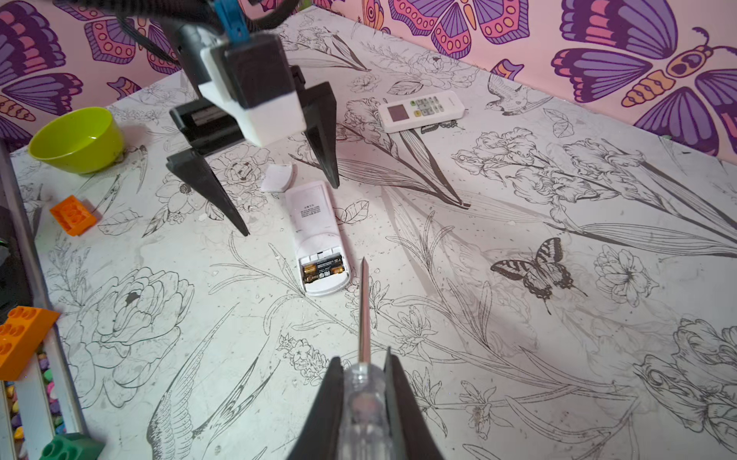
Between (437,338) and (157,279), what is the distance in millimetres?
327

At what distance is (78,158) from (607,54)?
791 millimetres

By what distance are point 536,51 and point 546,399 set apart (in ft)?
1.621

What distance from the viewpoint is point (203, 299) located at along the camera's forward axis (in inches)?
11.55

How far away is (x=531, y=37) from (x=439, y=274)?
1.408ft

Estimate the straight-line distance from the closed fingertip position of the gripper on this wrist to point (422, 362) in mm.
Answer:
178

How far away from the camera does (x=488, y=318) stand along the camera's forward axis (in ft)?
0.859

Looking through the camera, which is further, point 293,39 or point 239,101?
point 293,39

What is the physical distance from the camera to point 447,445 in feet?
0.700

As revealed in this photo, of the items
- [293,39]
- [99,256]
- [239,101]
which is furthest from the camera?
[293,39]

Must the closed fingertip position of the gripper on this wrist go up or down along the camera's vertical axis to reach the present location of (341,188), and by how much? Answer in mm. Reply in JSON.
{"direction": "up", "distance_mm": 98}

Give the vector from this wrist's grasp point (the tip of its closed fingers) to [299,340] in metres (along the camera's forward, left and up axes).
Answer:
(0.169, 0.062, -0.061)

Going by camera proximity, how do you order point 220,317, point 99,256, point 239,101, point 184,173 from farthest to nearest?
point 99,256 → point 220,317 → point 184,173 → point 239,101

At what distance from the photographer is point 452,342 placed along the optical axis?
9.96 inches

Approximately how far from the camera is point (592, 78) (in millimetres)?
414

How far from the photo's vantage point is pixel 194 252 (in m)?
0.327

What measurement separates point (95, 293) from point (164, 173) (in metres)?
0.179

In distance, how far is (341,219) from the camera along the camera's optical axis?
338mm

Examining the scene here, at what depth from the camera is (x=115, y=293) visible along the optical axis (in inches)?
12.00

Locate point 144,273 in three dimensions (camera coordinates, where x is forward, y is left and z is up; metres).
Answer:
(0.316, 0.264, -0.057)

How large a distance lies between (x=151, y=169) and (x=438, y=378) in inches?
19.25

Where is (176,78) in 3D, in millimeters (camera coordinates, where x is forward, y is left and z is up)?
(550, 393, 289)

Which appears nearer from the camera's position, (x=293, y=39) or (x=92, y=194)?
(x=92, y=194)

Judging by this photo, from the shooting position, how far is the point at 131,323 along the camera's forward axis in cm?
28.5

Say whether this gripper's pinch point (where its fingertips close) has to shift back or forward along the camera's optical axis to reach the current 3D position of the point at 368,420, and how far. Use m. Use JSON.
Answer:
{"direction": "back", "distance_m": 0.029}

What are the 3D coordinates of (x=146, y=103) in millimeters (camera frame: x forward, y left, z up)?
(510, 424, 222)

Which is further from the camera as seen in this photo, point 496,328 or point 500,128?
point 500,128
